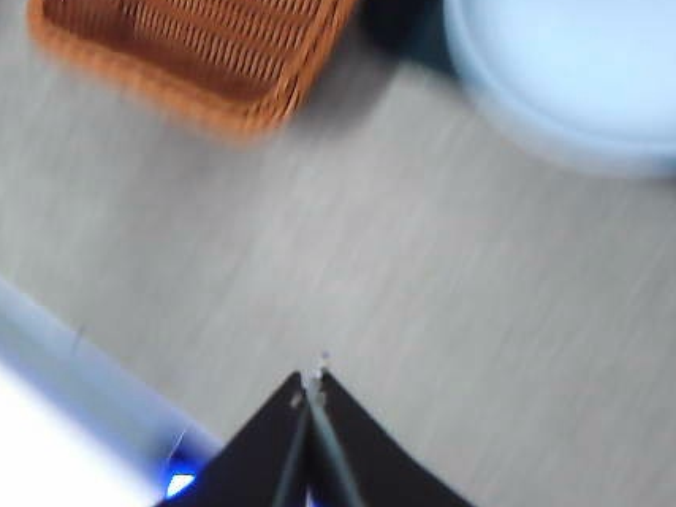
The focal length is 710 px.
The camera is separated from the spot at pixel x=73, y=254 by 45.0 centimeters.
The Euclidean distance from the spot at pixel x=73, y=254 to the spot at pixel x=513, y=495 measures 29.6 centimeters.
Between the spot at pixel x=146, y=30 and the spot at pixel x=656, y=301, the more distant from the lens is the spot at pixel x=146, y=30.
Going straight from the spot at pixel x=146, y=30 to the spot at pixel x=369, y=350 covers 24.6 centimeters.
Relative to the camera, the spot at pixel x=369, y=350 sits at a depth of 38.2 centimeters.
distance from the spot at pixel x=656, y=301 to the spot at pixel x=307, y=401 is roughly 28.0 centimeters
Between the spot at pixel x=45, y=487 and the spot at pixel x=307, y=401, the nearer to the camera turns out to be the spot at pixel x=307, y=401.
